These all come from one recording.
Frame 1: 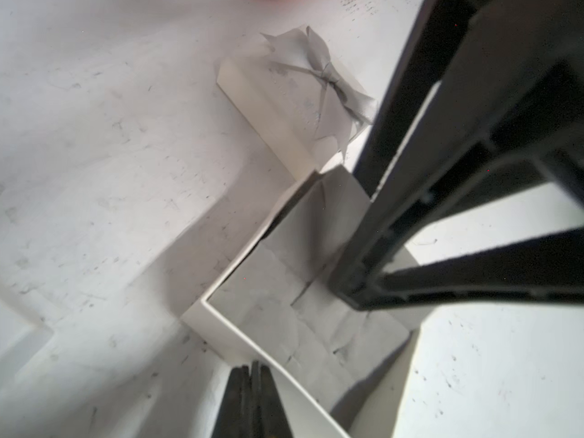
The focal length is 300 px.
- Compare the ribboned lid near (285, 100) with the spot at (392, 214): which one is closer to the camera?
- the spot at (392, 214)
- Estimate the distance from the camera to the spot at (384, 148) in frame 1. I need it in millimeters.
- 106 mm
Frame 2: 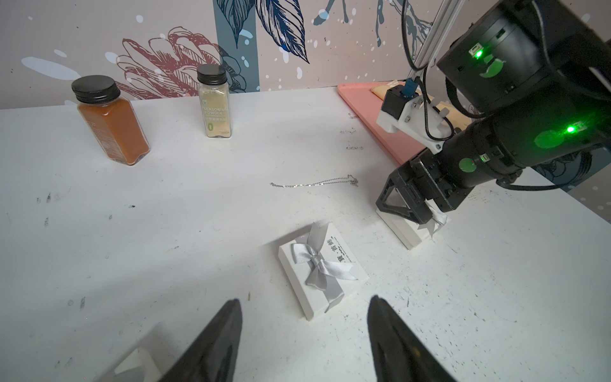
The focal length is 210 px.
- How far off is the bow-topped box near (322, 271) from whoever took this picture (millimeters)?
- 221 mm
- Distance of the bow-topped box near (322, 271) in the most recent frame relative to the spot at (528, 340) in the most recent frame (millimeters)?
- 265 mm
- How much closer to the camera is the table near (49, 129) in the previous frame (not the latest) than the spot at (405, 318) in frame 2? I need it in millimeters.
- 137 mm
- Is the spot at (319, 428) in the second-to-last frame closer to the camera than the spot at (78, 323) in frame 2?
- yes
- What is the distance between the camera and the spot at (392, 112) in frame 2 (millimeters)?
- 272 mm
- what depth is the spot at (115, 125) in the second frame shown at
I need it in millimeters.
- 279 mm
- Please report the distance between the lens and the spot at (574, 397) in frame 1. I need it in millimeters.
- 216 mm
